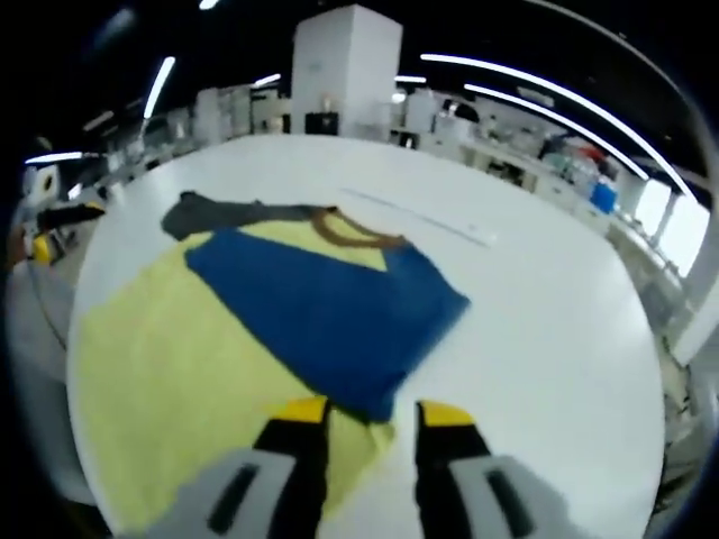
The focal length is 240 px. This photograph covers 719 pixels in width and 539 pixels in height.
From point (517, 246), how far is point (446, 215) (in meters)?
0.135

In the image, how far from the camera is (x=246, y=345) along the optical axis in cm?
16.7

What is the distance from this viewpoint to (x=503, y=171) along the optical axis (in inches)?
143.83

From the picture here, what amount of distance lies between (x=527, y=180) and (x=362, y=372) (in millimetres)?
5030

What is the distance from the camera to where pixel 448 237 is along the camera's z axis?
0.323 metres

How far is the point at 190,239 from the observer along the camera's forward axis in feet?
0.844

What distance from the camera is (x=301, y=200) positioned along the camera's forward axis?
379mm

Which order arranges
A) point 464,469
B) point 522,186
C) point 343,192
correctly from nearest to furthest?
point 464,469, point 343,192, point 522,186

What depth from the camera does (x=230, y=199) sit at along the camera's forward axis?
1.261ft

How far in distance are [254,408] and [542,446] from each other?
21.7 centimetres

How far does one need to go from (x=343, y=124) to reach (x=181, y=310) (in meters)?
2.727

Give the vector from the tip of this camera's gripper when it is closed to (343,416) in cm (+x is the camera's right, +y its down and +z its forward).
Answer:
(-2.8, 2.5, 0.9)

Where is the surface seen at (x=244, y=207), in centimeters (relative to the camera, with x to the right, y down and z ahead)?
(-21.3, -14.4, 34.5)

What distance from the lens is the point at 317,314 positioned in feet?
0.634

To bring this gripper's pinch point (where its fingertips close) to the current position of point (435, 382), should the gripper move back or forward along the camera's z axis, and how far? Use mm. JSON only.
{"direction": "forward", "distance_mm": 33}

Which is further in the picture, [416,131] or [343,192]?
[416,131]

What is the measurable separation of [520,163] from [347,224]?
2296mm

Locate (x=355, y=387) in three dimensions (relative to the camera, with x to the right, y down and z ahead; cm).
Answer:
(-0.9, 6.4, 14.7)

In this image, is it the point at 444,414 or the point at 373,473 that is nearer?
the point at 444,414

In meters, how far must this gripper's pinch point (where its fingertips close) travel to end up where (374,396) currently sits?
0.020

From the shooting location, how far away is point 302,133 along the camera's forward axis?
96.66 inches

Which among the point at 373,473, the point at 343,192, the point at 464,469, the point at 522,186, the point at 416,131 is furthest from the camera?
the point at 522,186

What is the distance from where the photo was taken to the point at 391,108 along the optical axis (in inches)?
76.85

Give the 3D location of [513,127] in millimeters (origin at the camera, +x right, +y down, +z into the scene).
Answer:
(3641, -4112, 4011)

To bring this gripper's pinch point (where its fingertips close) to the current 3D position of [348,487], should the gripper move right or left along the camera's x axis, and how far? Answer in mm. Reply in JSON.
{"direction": "left", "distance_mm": 23}

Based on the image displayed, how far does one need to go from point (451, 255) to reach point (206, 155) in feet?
4.358

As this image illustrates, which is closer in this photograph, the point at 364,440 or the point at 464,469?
the point at 464,469
